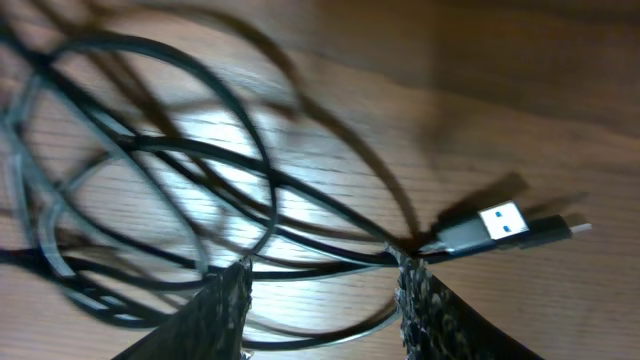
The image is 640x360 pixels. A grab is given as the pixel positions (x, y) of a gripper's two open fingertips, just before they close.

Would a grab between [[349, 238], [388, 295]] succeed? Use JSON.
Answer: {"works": false, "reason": "misses"}

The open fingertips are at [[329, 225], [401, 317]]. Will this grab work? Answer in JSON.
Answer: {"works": false, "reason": "misses"}

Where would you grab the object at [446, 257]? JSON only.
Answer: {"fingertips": [[465, 184], [492, 260]]}

